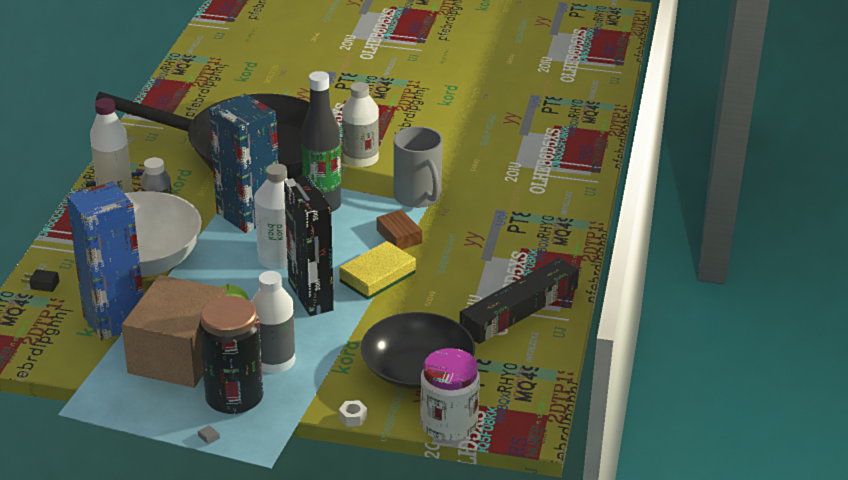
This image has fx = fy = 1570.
Prompt: So how far away from us is the sponge at pixel <377, 270> in this picture? (Unit: cm)
Response: 232

Prompt: How far into the scene is the nut at pixel <350, 417>, counting from the camera? (Unit: cm)
Response: 208

Prompt: Quick one: depth of the box at pixel <519, 299>? (Unit: cm)
Response: 226

Prompt: How far apart, point to point, are the box at pixel <519, 299> and the surface at <412, 394>? (Unit: cm)
Response: 23

